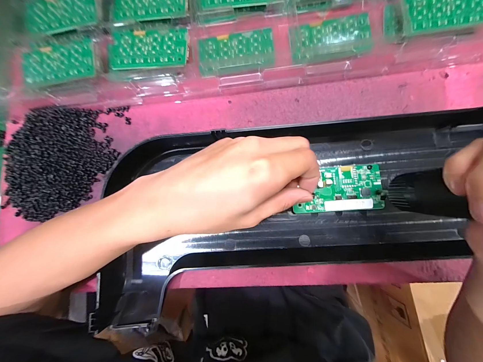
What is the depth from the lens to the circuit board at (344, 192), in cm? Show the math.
Opposite edges: (292, 207), (384, 201)
Actual span across the line of sight ≈ 10.0 cm
Span in the image = √((384 - 292)² + (207 - 201)²) = 92 px
Focal length ≈ 200 px
Depth = focal length · actual span / span in the image = 200 · 10.0 / 92 = 21.7 cm
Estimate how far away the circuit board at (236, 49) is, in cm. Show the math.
Opposite edges: (198, 58), (273, 47)
Actual span across the line of sight ≈ 9.4 cm
Span in the image = √((273 - 198)² + (58 - 47)²) = 76 px
Depth = focal length · actual span / span in the image = 200 · 9.4 / 76 = 24.7 cm
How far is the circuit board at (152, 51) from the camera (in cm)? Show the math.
Opposite edges: (107, 51), (187, 47)
Actual span across the line of sight ≈ 9.7 cm
Span in the image = √((187 - 107)² + (51 - 47)²) = 80 px
Depth = focal length · actual span / span in the image = 200 · 9.7 / 80 = 24.2 cm
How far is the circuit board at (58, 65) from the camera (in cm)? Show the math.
Opposite edges: (21, 68), (94, 56)
Actual span across the line of sight ≈ 9.0 cm
Span in the image = √((94 - 21)² + (68 - 56)²) = 74 px
Depth = focal length · actual span / span in the image = 200 · 9.0 / 74 = 24.3 cm
